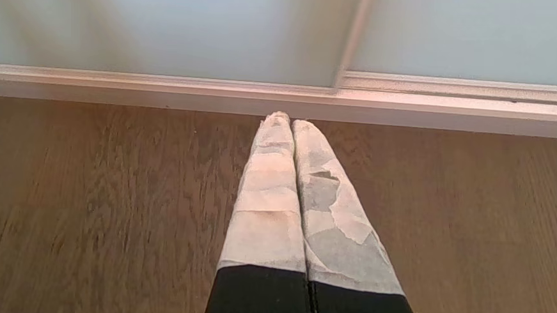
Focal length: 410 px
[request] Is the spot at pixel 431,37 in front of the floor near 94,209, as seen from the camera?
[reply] Yes.
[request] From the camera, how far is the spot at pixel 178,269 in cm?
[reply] Approximately 70.3cm.
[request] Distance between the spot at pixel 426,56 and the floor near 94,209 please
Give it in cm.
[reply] Approximately 63.1cm.
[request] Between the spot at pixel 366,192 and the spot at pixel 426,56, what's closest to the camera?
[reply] The spot at pixel 426,56.
